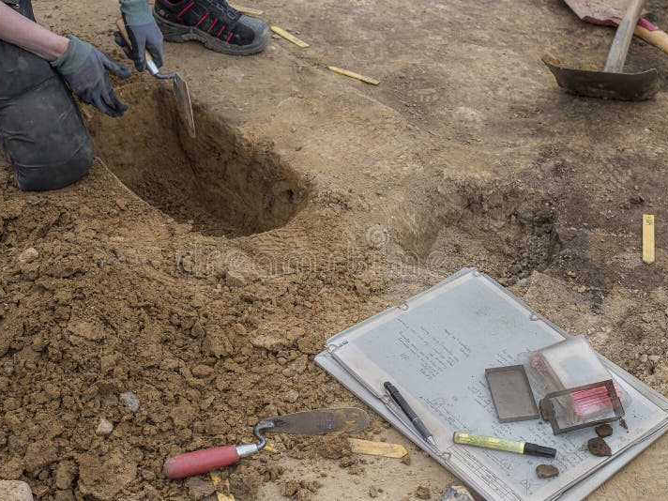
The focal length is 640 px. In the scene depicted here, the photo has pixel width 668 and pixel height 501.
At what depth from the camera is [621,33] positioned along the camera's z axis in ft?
14.0

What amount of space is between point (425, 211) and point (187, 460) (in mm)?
1698

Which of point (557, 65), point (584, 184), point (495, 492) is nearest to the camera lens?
point (495, 492)

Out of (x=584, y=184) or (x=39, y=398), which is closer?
(x=39, y=398)

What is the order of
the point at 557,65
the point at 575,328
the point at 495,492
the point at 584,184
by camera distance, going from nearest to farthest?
the point at 495,492, the point at 575,328, the point at 584,184, the point at 557,65

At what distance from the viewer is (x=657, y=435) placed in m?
2.21

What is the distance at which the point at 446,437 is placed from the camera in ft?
7.11

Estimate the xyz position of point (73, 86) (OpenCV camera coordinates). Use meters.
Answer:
(-1.24, -0.78, 3.02)

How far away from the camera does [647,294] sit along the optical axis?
111 inches

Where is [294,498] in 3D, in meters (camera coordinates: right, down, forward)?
(-0.13, 0.78, 2.02)

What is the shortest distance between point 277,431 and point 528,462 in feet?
2.75

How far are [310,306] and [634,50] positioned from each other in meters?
3.60

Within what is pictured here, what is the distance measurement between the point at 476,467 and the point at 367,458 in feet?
1.16

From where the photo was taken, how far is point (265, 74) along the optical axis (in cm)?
408

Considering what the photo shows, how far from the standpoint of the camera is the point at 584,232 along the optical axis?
10.3 feet

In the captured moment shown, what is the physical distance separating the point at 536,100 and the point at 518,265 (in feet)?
4.70

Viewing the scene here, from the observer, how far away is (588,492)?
6.73 ft

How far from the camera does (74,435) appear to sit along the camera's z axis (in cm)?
211

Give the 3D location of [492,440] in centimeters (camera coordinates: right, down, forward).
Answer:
(52, 63, 213)

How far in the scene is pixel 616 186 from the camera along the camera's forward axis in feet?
11.1

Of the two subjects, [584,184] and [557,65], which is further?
[557,65]

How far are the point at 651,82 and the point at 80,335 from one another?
11.3 ft

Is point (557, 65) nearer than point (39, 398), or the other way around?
point (39, 398)
